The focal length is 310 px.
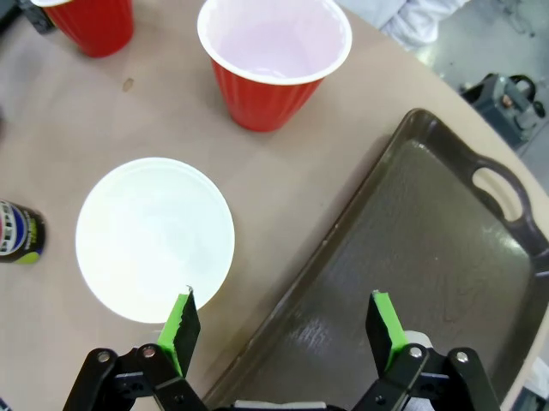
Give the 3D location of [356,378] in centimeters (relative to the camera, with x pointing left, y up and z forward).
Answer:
(-7.0, -14.4, 23.7)

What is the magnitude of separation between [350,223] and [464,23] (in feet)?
5.63

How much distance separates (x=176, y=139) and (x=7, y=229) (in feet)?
0.53

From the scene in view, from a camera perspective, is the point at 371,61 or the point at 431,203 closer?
the point at 431,203

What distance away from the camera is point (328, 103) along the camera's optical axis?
278mm

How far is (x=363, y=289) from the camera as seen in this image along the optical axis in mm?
250

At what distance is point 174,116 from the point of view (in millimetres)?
258

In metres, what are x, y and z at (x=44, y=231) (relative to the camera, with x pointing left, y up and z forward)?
(0.205, -0.017, 0.222)

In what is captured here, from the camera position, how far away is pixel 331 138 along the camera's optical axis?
10.71 inches

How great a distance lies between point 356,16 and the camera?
305 millimetres

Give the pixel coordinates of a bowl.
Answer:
(153, 238)

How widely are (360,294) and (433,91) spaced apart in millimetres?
236

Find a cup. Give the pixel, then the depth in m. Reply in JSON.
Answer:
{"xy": [273, 61], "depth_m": 0.258}

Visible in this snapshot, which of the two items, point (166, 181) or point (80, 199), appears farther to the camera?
point (80, 199)

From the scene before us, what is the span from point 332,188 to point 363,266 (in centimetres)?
7.2

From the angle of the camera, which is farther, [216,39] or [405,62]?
[405,62]

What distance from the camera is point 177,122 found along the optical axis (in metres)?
0.26

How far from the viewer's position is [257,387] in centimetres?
22.8

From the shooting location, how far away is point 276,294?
0.24 m
